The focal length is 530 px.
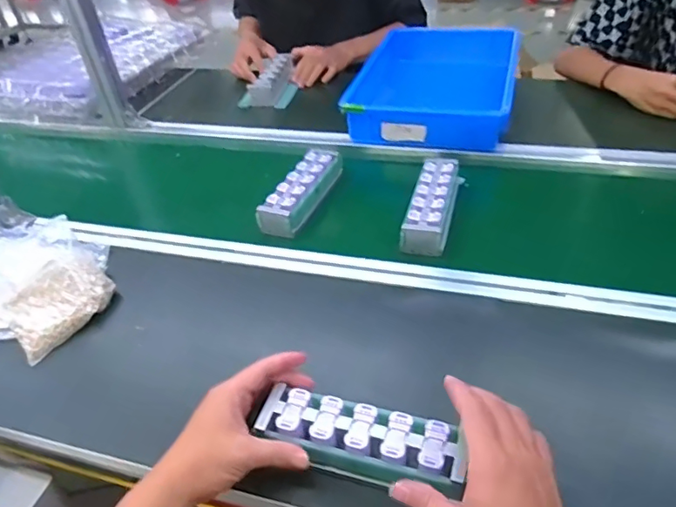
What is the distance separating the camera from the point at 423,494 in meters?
0.398

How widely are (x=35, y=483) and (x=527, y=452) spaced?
541 mm

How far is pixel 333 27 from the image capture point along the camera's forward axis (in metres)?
1.441

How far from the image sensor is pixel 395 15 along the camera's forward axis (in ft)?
4.698

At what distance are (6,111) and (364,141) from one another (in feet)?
2.753

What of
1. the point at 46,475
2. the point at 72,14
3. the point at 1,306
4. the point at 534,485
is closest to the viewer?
the point at 534,485

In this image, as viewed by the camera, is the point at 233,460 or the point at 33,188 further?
the point at 33,188

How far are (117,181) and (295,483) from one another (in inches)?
36.21

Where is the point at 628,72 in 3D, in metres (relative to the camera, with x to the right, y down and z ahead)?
(0.576, -0.358, 1.046)

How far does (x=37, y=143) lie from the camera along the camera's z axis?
1.209 metres

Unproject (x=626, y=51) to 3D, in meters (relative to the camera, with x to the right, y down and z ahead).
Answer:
(0.669, -0.467, 1.223)

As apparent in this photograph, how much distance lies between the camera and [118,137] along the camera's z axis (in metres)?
1.139

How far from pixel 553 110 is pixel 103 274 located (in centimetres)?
98.9

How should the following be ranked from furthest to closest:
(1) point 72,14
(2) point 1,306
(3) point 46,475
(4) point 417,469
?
(1) point 72,14
(2) point 1,306
(3) point 46,475
(4) point 417,469

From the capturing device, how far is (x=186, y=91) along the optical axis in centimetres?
135.4

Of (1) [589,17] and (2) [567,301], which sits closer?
(2) [567,301]

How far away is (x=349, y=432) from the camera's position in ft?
1.549

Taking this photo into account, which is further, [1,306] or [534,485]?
[1,306]

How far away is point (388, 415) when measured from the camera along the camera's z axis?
0.476 m

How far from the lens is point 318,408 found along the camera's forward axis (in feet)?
1.621

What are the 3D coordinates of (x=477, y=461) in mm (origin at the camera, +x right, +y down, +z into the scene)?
(100, 148, 377)

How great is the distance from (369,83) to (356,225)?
30.7 cm

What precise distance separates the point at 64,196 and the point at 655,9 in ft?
4.594
